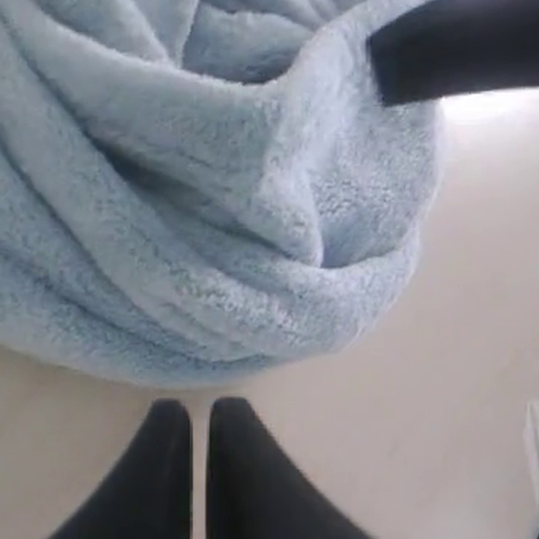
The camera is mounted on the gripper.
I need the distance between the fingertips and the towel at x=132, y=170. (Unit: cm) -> 10.8
